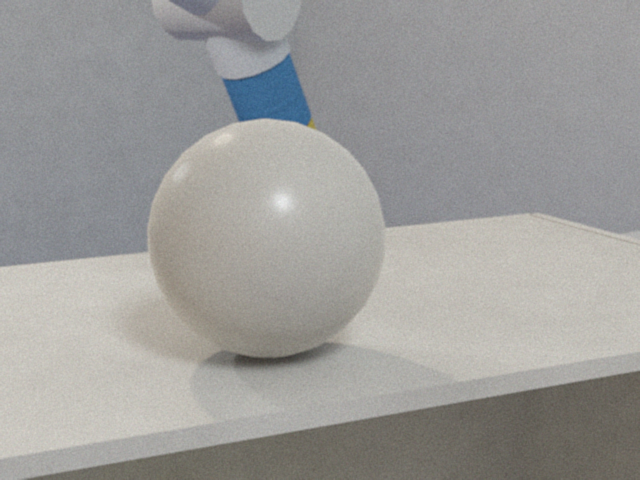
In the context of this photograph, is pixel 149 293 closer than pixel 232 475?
Yes

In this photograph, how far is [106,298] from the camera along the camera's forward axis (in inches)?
15.74

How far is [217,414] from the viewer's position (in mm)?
286

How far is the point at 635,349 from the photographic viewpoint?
0.34m

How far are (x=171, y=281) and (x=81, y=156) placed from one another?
11.101 ft

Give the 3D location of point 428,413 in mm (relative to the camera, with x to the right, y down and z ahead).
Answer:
(50, 80, 540)

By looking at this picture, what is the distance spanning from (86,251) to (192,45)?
746 millimetres

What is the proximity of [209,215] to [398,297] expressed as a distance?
0.12 m

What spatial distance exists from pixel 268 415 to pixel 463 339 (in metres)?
0.08

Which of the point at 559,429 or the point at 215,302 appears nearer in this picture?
the point at 215,302

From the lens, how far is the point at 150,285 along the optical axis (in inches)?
16.43

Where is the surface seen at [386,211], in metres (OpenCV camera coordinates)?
(0.212, -0.091, 3.731)

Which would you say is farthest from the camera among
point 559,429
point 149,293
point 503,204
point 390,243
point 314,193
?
point 503,204

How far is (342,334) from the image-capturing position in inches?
13.92

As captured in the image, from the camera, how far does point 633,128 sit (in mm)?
2889

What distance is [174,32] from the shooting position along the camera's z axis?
102.4cm

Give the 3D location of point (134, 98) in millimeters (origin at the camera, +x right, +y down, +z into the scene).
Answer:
(-585, -446, 3685)

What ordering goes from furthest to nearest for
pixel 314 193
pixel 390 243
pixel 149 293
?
pixel 390 243 > pixel 149 293 > pixel 314 193

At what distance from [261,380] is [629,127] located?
2722 millimetres

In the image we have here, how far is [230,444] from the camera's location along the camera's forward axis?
1.640 feet

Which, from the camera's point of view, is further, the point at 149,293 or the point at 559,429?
the point at 559,429

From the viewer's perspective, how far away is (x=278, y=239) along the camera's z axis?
29.6 centimetres

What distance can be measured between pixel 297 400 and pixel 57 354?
8.1 cm
